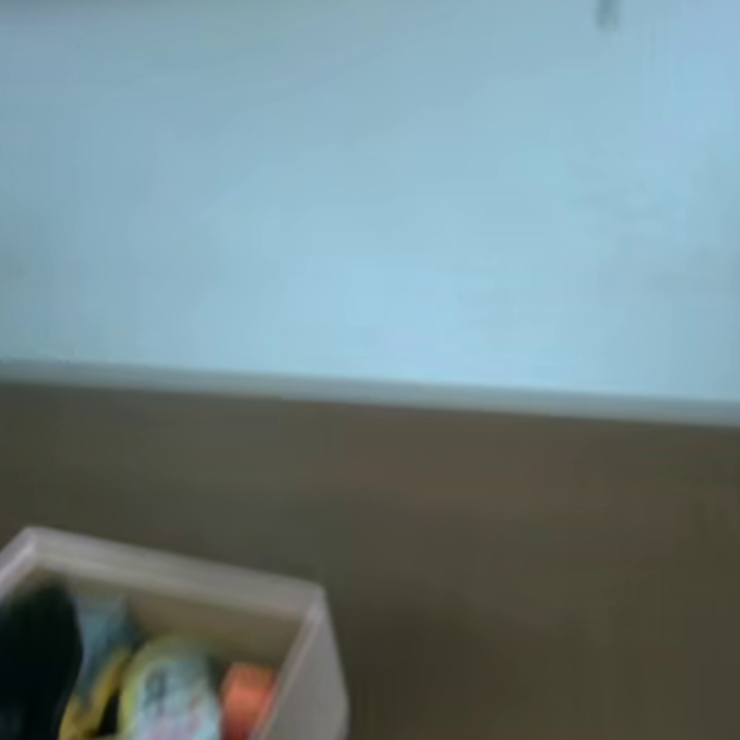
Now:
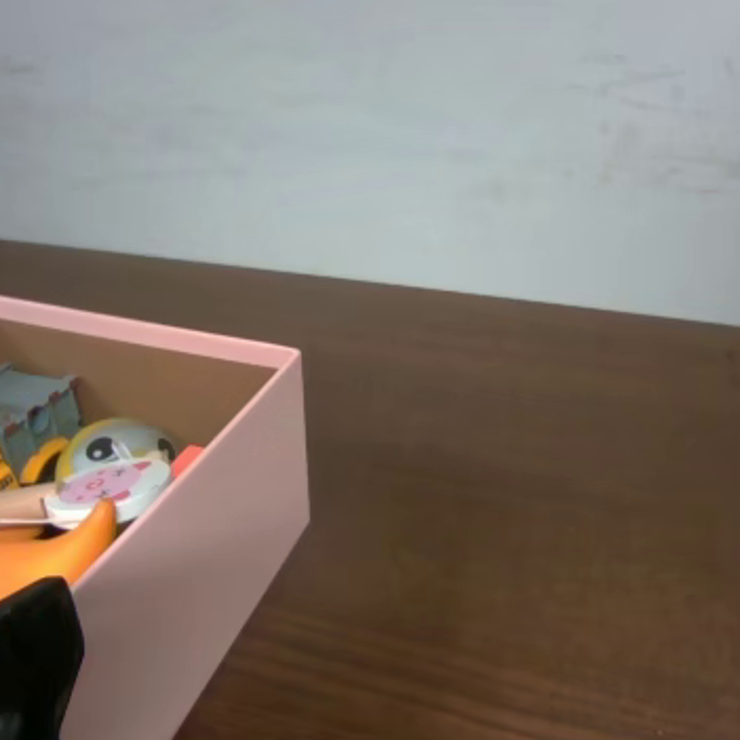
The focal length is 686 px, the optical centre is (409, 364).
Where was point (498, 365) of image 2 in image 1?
[513, 492]
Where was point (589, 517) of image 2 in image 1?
[604, 687]
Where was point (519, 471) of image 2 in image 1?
[538, 633]
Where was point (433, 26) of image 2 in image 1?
[422, 161]
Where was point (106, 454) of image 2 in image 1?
[162, 689]
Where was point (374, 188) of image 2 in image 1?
[380, 306]
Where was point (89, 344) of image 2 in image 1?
[134, 581]
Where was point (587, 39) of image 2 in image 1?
[574, 164]
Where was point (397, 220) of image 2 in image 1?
[405, 333]
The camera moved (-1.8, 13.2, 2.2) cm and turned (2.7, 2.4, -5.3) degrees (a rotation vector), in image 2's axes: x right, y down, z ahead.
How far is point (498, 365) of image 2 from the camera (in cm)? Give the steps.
Match in image 1: (513, 492)
Lens distortion: small
Without the rotation = (513, 492) rotated by (-2.7, -2.4, 5.3) degrees = (471, 533)
Parallax in y = 533 - 365 = 168 px
Pixels from centre = 533 - 364 = 169 px
Depth = (focal length * move down - pixels from centre * move ahead) / parallax = (686 * 13.2 - 169 * 2.2) / 168 = (9055.2 - 371.8) / 168 = 8683.4 / 168 = 51.7 cm
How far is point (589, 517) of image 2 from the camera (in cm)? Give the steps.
Match in image 1: (604, 687)
Lens distortion: small
Without the rotation = (604, 687) rotated by (-2.7, -2.4, 5.3) degrees = (545, 740)
Parallax in y = 740 - 517 = 223 px
Pixels from centre = 740 - 364 = 376 px
Depth = (focal length * move down - pixels from centre * move ahead) / parallax = (686 * 13.2 - 376 * 2.2) / 223 = (9055.2 - 827.2) / 223 = 8228 / 223 = 36.9 cm
